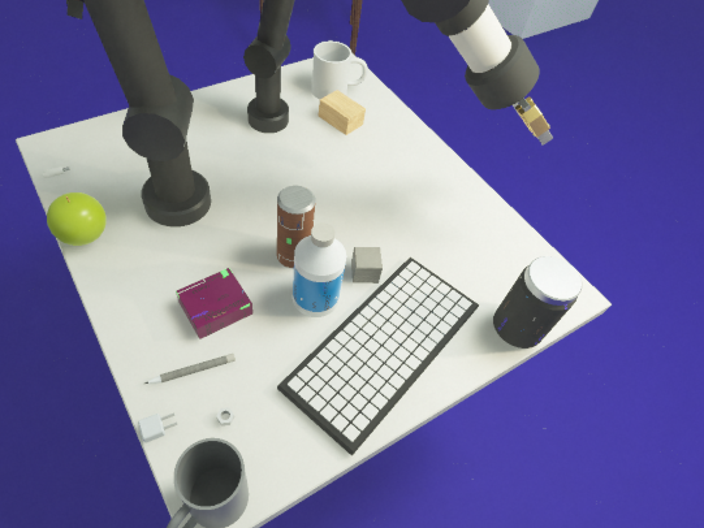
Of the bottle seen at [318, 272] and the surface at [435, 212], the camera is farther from the surface at [435, 212].
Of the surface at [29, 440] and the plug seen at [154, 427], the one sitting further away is the surface at [29, 440].
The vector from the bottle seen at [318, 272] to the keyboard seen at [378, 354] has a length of 14.5 cm.
